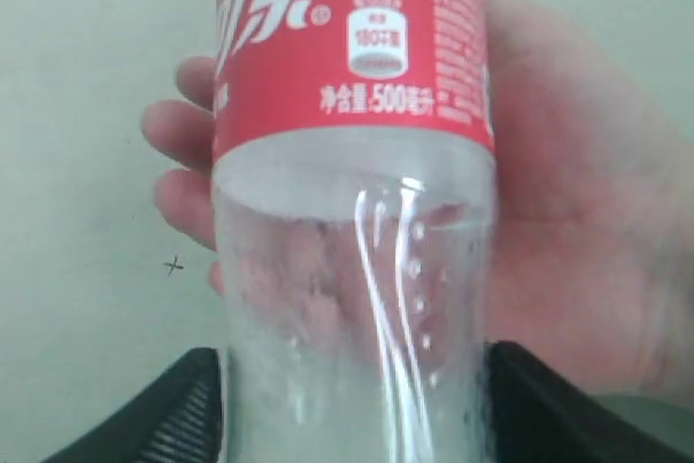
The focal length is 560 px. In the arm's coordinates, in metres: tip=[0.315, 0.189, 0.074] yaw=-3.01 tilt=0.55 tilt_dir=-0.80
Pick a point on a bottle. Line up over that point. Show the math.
Bottle: pixel (353, 177)
Where the gripper would land: (355, 388)
Offset right in the picture ≈ 0.005 m
Offset up in the picture ≈ 0.042 m
Picture right, in the arm's axes = (cos(yaw), sin(yaw)) = (cos(-3.01), sin(-3.01)) = (-0.991, -0.131)
Picture up, in the arm's axes = (-sin(yaw), cos(yaw)) = (0.131, -0.991)
Move = offset right × picture right + offset up × picture up = 0.005 × (-0.991, -0.131) + 0.042 × (0.131, -0.991) = (0.001, -0.042) m
Target = tip + move = (0.315, 0.189) + (0.001, -0.042) = (0.316, 0.147) m
Length of the move = √(0.001² + (-0.042)²) = 0.042 m
Lined up to begin with (within 0.02 m)? 0.042 ≥ 0.02, so no
